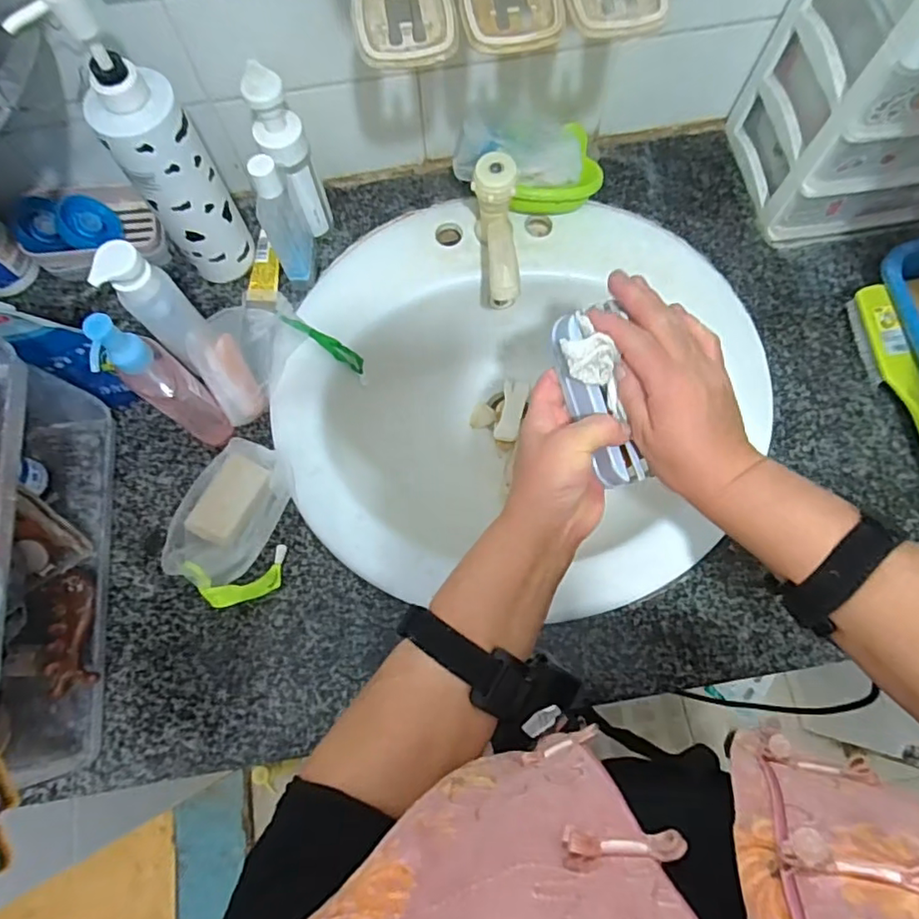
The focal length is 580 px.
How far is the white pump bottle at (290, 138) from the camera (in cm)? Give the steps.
Opposite edges: (247, 61), (325, 234)
Real span ≈ 18.4 cm
Span in the image = √((325 − 247)² + (234 − 61)²) = 190 px
Depth = focal length × real span ÷ span in the image = 580 × 18.4 ÷ 190 = 56.2 cm
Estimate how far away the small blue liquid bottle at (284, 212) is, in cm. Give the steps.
Opposite edges: (249, 158), (313, 281)
Real span ≈ 13.5 cm
Span in the image = √((313 − 249)² + (281 − 158)²) = 139 px
Depth = focal length × real span ÷ span in the image = 580 × 13.5 ÷ 139 = 56.3 cm
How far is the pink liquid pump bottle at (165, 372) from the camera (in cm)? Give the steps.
Opposite edges: (82, 330), (233, 429)
Real span ≈ 15.3 cm
Span in the image = √((233 − 82)² + (429 − 330)²) = 181 px
Depth = focal length × real span ÷ span in the image = 580 × 15.3 ÷ 181 = 49.0 cm
